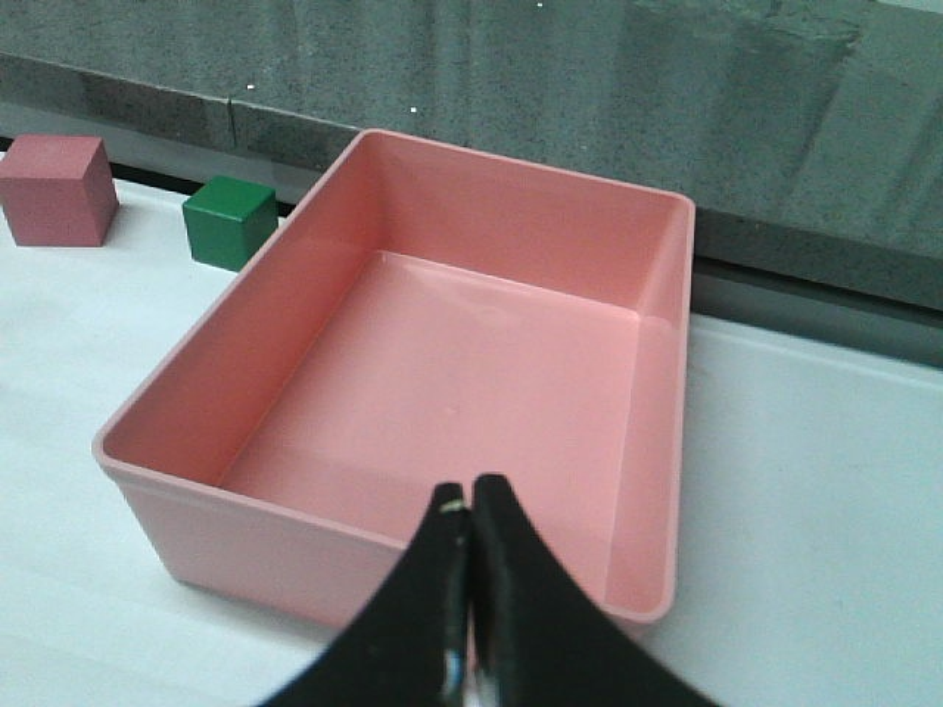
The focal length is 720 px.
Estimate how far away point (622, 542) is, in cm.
37.6
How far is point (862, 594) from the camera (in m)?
0.403
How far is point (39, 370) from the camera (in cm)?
46.0
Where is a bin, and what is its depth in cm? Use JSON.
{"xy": [369, 547], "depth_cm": 28.1}
